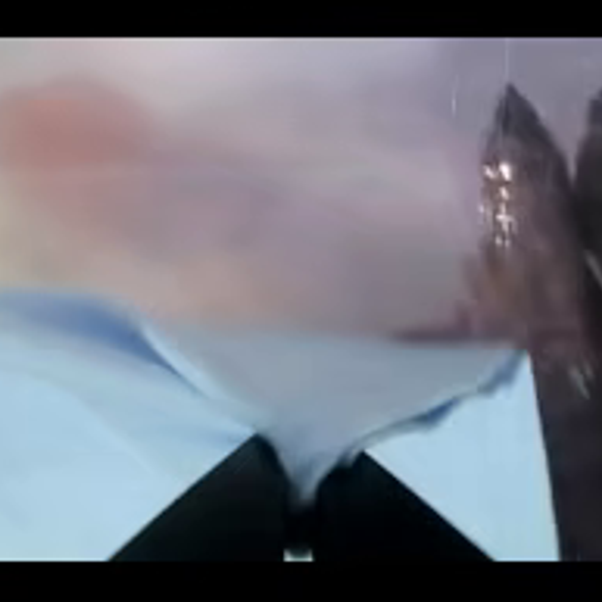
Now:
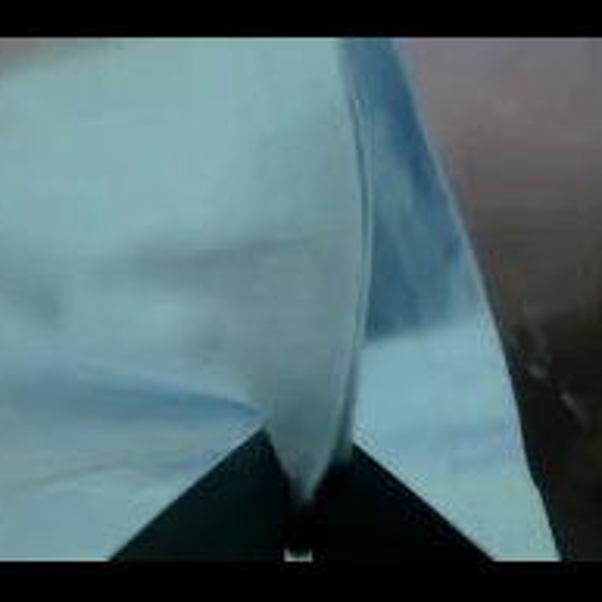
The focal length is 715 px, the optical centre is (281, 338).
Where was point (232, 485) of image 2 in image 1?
on the gripper
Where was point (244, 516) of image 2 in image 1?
on the gripper
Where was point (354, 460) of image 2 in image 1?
on the gripper
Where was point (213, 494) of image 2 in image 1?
on the gripper
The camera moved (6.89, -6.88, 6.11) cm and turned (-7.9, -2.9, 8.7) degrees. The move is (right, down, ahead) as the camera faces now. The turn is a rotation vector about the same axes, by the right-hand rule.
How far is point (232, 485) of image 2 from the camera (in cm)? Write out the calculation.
Same point in image 1: it moves with the camera, so can't triangulate
Depth ≈ 12.1 cm
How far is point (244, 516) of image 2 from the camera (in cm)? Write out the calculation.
Same point in image 1: it moves with the camera, so can't triangulate
Depth ≈ 11.0 cm
